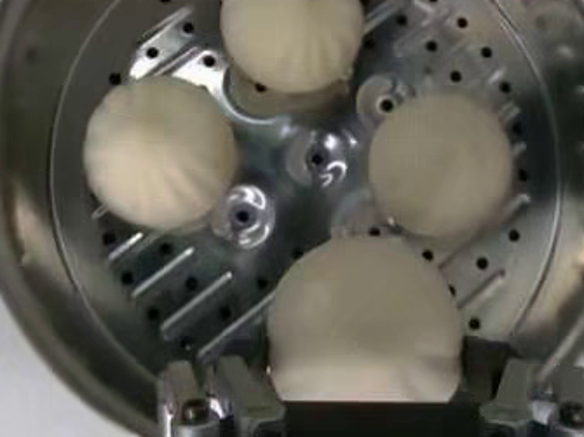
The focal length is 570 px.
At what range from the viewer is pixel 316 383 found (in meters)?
0.23

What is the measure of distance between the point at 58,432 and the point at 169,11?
0.32 meters

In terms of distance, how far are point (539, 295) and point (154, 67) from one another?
0.24 metres

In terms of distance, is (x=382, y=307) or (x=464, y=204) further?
(x=464, y=204)

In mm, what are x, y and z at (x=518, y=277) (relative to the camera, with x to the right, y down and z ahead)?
(126, 33, 308)

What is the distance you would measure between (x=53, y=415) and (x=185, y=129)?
28.2 cm

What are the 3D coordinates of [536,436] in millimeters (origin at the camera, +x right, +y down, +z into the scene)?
(66, 59, 150)

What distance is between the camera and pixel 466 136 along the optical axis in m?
0.27

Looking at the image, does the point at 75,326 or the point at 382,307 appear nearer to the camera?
the point at 382,307

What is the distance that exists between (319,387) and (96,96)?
20.2 centimetres

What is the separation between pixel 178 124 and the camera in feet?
0.90

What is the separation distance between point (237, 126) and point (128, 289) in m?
0.11

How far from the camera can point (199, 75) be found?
32.4cm

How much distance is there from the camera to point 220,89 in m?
0.32

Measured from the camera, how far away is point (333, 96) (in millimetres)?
322

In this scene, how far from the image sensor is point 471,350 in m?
0.22

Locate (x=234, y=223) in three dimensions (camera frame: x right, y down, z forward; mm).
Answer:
(-31, 3, 315)

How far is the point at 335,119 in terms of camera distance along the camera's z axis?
1.054 feet

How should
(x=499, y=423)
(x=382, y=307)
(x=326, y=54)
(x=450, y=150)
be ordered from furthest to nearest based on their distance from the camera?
(x=326, y=54) > (x=450, y=150) > (x=382, y=307) > (x=499, y=423)

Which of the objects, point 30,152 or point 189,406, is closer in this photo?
point 189,406

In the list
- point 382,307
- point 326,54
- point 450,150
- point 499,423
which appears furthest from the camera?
point 326,54

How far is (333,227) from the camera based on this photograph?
31.6 centimetres

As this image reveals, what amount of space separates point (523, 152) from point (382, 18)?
0.11 m
